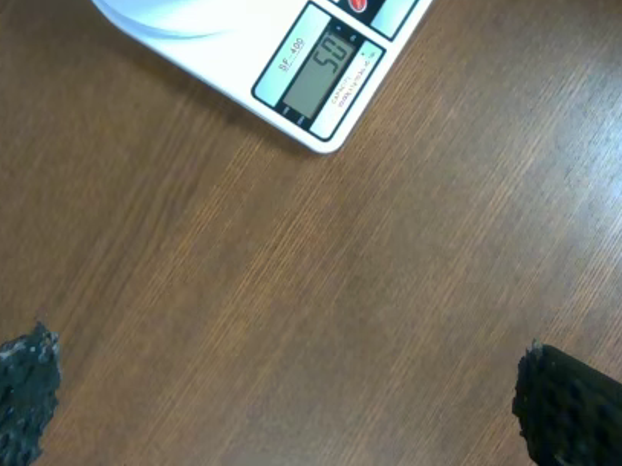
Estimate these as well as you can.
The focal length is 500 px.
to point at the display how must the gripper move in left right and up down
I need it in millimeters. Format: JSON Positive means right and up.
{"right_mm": 21, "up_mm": 15}
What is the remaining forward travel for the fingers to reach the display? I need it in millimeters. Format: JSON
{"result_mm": 231}
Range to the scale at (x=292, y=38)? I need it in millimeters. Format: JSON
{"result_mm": 294}
